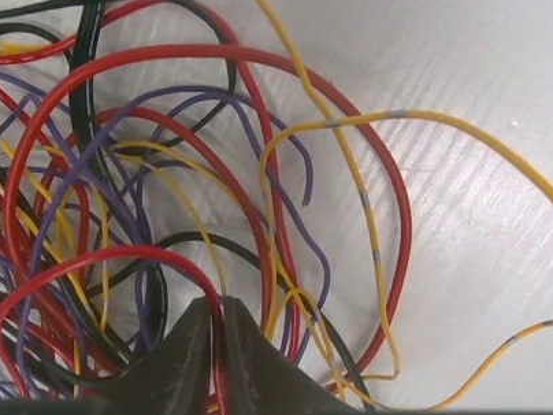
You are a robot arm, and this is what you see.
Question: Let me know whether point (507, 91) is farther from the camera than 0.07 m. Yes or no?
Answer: Yes

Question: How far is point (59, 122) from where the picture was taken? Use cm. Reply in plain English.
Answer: The distance from the camera to point (59, 122) is 16.8 cm.

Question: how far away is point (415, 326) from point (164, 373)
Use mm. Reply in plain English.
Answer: Taking depth into account, point (164, 373) and point (415, 326) are 120 mm apart.

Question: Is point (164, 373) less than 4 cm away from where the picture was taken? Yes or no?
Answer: No

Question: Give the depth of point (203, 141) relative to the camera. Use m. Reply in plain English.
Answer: The depth of point (203, 141) is 0.168 m.

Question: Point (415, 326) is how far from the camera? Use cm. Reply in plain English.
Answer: From the viewpoint of this photo, point (415, 326) is 18.8 cm away.

